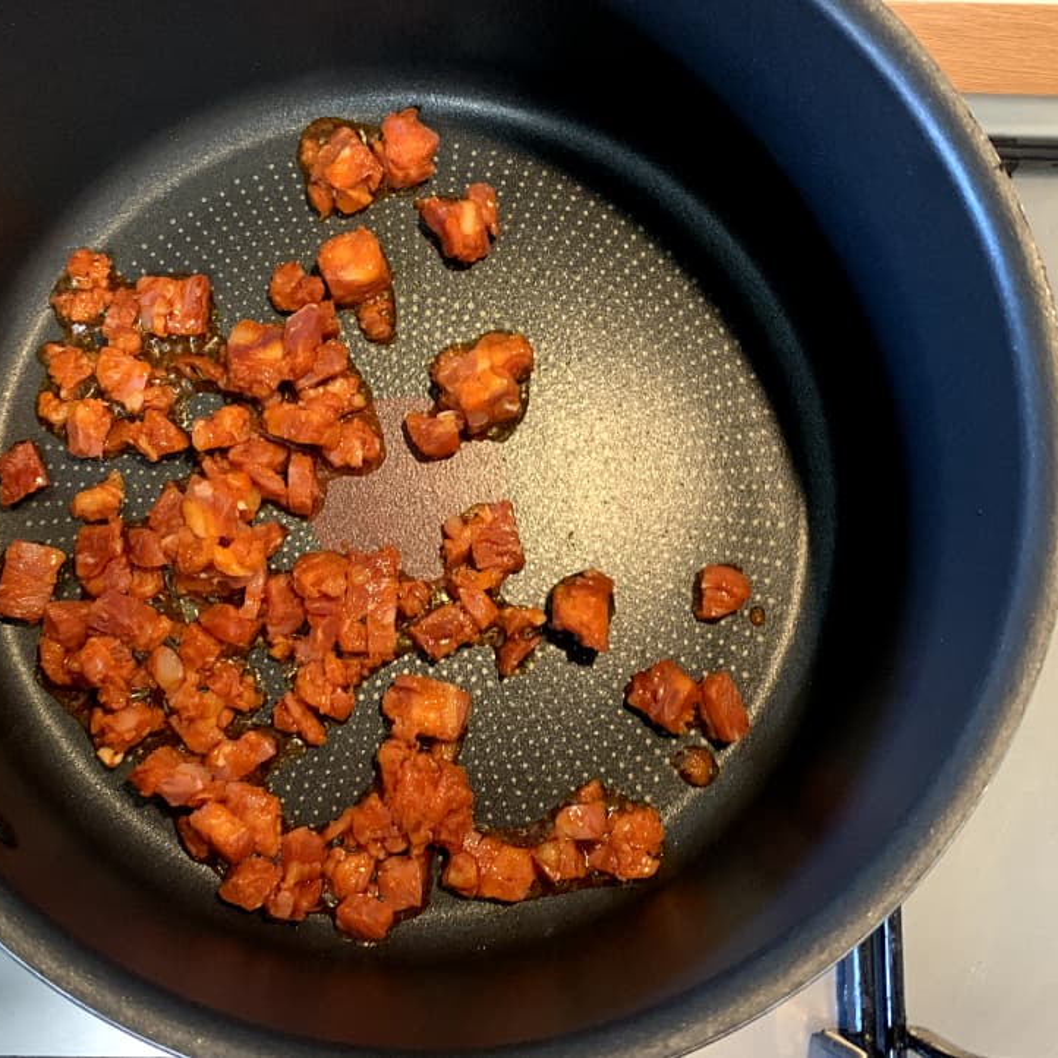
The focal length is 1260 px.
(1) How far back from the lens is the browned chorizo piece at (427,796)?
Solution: 23.3 centimeters.
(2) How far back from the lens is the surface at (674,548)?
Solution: 25.0 centimeters.
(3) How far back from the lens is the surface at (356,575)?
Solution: 23.9 centimeters.
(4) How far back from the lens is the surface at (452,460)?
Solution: 24.9 centimeters.
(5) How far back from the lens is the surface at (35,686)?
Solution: 24.3 centimeters.
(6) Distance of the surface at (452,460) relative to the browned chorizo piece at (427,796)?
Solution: 6.5 centimeters.
